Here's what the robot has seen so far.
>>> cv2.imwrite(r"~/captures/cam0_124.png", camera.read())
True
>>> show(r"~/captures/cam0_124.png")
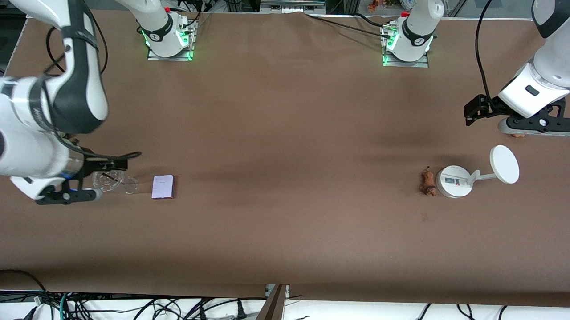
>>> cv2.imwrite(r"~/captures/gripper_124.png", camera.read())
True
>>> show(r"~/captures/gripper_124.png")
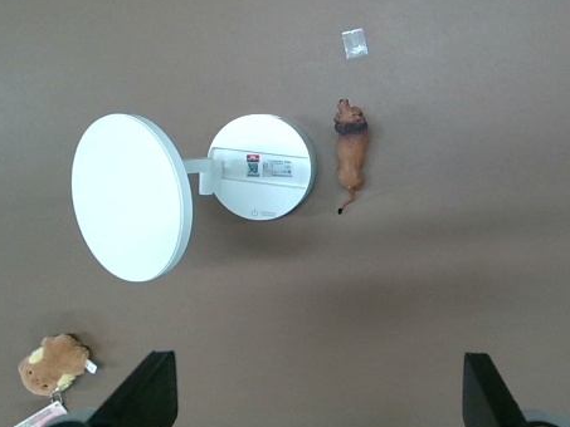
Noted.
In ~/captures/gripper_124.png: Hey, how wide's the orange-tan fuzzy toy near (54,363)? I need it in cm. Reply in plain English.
The orange-tan fuzzy toy near (54,363) is roughly 8.3 cm across.
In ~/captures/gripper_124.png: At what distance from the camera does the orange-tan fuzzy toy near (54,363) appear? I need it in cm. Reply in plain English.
The orange-tan fuzzy toy near (54,363) sits 59.6 cm from the camera.
